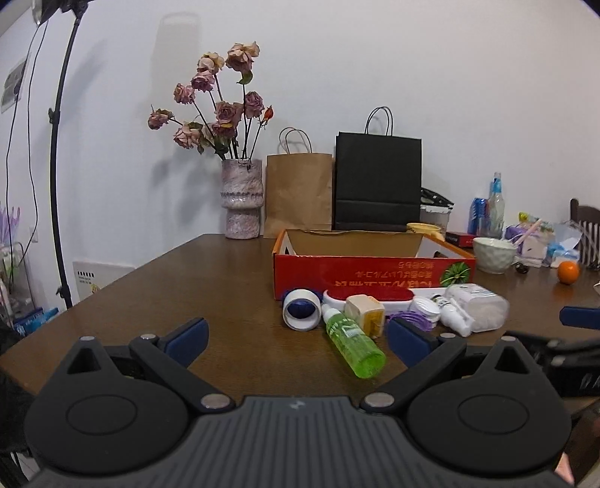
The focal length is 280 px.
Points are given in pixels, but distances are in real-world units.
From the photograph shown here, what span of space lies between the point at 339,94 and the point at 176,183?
0.642m

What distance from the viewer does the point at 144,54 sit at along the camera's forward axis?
80.2cm

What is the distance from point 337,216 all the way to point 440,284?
435 millimetres

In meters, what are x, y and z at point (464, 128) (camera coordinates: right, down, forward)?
(0.586, -0.428, 0.796)

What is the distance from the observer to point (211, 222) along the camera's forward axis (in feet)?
3.109

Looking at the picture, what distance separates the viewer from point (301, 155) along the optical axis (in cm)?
82.4

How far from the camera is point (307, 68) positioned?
0.797 meters

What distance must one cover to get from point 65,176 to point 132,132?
469mm

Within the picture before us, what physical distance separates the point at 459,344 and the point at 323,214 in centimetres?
75.1

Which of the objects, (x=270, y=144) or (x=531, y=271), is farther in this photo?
(x=270, y=144)

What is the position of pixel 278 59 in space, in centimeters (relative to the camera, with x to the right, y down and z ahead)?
(-6.8, -64.8, 79.5)

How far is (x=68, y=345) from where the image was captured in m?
0.237

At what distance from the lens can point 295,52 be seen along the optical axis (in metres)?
0.785

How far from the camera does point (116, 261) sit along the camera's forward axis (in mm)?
1016

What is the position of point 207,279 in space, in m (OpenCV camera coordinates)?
(-0.167, 0.053, 0.492)

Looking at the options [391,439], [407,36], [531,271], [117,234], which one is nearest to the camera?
[391,439]

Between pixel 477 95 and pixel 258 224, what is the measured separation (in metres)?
0.927

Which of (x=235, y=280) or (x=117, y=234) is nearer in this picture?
(x=235, y=280)

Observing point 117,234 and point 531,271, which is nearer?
point 531,271

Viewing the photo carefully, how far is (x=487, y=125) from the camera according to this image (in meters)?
0.781

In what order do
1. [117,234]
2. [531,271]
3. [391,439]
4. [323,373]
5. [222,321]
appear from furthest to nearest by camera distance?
[117,234] → [531,271] → [222,321] → [323,373] → [391,439]

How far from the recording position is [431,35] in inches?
28.26

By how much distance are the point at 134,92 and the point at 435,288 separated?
1195 mm
